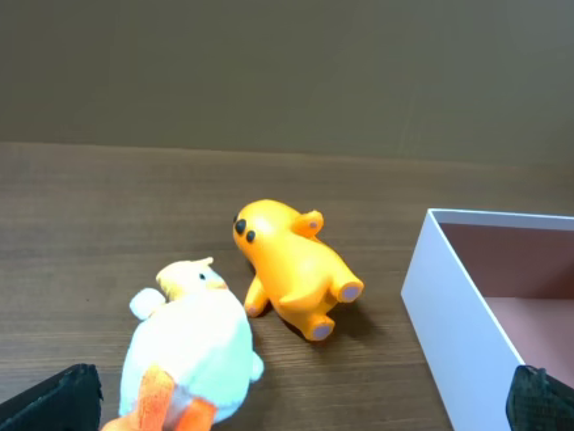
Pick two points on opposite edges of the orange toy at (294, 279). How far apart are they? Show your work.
Actual size ≈ 13.0 cm
Opposite edges: (248, 204), (327, 334)
Apparent size = √((327 - 248)² + (334 - 204)²) = 152 px
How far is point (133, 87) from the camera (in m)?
0.539
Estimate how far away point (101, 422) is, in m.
0.257
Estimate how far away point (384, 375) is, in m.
0.311
